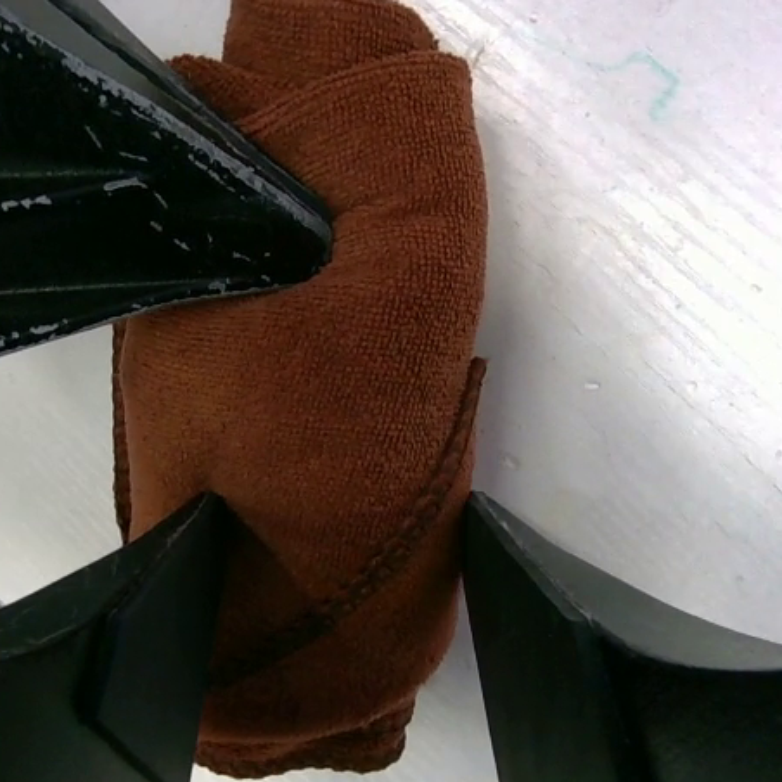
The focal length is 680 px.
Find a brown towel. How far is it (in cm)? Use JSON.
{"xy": [317, 402], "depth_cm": 12.7}
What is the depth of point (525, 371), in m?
0.156
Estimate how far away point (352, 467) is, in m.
0.127
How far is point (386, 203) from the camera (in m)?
0.122
